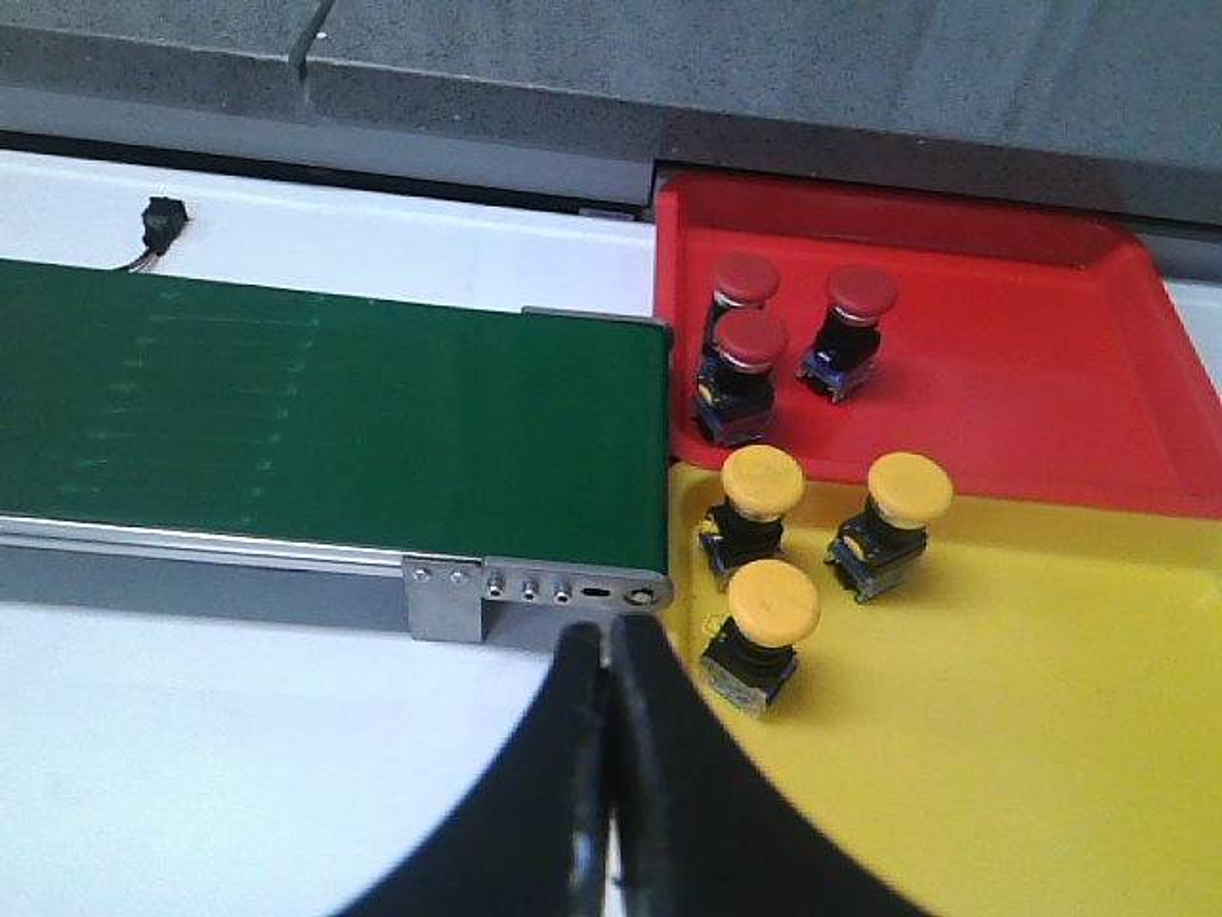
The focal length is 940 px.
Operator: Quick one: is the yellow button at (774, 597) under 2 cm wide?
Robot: No
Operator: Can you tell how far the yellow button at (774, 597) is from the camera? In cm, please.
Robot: The camera is 38.2 cm from the yellow button at (774, 597).
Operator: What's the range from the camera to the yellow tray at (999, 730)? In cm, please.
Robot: The camera is 43.3 cm from the yellow tray at (999, 730).
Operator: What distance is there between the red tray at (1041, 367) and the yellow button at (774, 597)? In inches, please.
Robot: Around 12.2 in.
